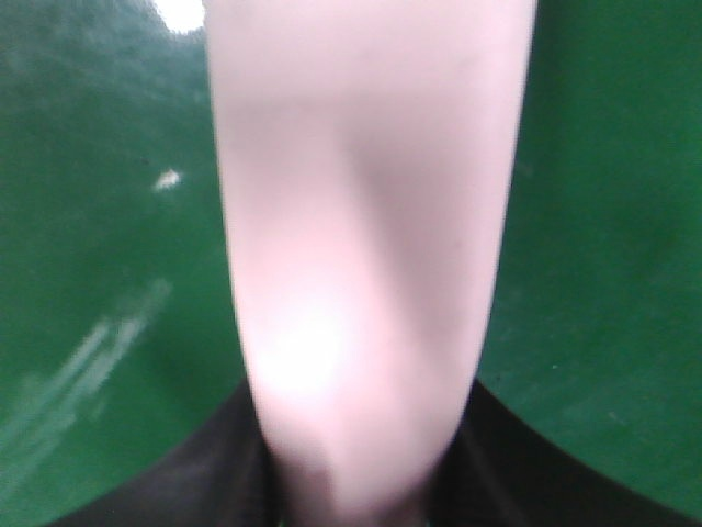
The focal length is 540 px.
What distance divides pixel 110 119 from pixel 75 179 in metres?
0.02

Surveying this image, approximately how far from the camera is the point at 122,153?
13.1 centimetres

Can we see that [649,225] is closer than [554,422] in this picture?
Yes

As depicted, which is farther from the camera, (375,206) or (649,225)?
(649,225)

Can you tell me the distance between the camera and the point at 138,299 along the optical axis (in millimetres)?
147

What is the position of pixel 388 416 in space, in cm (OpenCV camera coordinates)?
(0.6, 2.7, 8.5)

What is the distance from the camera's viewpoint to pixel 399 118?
0.07 metres

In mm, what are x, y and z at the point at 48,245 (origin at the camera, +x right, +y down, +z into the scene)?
(-78, 0, 141)

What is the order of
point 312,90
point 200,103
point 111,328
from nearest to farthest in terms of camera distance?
point 312,90 < point 200,103 < point 111,328

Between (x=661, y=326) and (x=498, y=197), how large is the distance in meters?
0.10

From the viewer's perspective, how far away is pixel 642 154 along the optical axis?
0.13 metres

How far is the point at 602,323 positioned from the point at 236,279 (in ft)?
0.37

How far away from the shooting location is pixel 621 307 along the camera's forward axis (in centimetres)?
15.0

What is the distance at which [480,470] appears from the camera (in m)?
0.07

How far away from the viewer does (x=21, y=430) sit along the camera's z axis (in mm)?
164

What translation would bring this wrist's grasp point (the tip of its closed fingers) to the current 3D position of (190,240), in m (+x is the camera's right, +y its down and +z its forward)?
(-0.042, -0.031, 0.020)

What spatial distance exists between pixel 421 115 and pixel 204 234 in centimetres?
8.5

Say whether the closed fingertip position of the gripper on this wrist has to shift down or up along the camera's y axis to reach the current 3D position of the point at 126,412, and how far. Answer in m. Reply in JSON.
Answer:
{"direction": "down", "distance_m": 0.019}

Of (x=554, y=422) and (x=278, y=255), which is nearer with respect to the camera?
(x=278, y=255)

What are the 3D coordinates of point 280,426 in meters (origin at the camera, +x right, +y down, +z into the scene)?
(-0.011, 0.027, 0.082)

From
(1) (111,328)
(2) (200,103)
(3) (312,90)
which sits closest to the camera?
(3) (312,90)

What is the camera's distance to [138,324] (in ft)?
0.49

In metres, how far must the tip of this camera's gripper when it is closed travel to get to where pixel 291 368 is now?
0.04

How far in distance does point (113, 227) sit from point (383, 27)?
0.327ft

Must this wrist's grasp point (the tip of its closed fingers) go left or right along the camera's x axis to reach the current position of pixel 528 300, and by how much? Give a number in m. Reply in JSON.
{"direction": "right", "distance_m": 0.048}

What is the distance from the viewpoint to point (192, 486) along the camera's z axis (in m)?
0.07

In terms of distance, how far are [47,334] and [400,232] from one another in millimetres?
120
